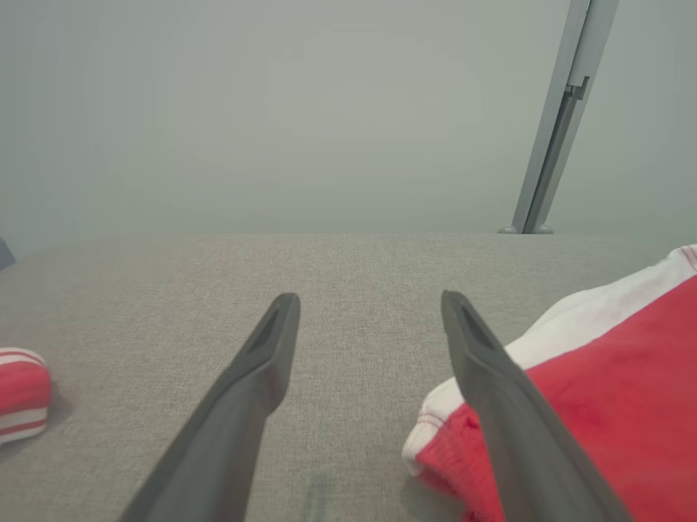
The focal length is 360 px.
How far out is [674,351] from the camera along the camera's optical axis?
0.632ft

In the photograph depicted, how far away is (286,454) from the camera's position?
16.5 cm

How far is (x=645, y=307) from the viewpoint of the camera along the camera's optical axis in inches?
8.90

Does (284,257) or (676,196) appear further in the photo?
(676,196)

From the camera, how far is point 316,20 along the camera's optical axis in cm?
50.6

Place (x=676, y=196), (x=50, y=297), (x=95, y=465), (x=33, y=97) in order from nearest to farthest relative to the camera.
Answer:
(x=95, y=465) < (x=50, y=297) < (x=33, y=97) < (x=676, y=196)

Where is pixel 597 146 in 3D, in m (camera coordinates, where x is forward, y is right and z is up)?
(0.599, 0.439, 0.205)

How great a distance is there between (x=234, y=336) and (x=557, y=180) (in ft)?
2.11

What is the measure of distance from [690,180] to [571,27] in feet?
1.29

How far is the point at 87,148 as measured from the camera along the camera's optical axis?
1.943 ft

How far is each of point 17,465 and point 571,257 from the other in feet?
1.36

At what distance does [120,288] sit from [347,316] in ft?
0.61

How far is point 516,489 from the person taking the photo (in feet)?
0.19

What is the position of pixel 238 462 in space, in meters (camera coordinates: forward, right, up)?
(0.065, -0.020, -0.037)

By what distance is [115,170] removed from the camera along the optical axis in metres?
0.61

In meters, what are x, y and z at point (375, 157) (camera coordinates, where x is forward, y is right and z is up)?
(0.606, 0.046, 0.174)

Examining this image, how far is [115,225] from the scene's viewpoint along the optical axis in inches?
26.16

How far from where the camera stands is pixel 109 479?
0.16 m

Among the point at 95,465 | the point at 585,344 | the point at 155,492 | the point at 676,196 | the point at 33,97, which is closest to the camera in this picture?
the point at 155,492

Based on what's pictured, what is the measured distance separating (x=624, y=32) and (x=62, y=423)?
78.2 centimetres

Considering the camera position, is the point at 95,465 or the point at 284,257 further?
the point at 284,257

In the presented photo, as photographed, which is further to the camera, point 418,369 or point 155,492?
point 418,369

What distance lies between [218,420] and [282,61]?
1.868 ft
